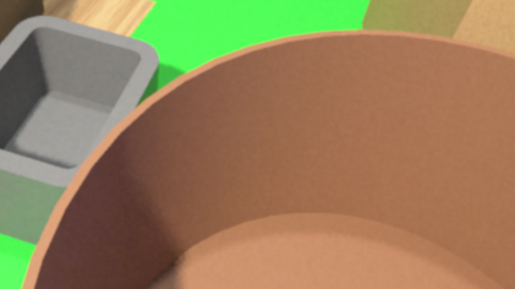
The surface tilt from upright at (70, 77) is 0 deg.
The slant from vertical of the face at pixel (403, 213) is 3 deg.
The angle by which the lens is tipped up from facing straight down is 41 deg.
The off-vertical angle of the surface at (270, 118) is 1 deg.
